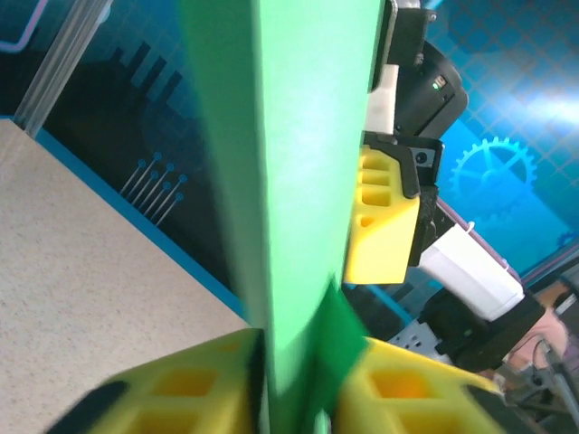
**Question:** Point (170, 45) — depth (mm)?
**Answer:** 711

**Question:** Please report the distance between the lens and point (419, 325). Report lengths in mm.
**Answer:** 450

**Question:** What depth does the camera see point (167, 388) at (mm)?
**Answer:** 66

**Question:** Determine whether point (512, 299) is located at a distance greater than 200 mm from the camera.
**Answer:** yes

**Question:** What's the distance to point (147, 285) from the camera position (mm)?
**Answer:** 653

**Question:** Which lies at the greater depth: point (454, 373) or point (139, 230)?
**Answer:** point (139, 230)

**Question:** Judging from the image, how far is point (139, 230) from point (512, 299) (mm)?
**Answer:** 692

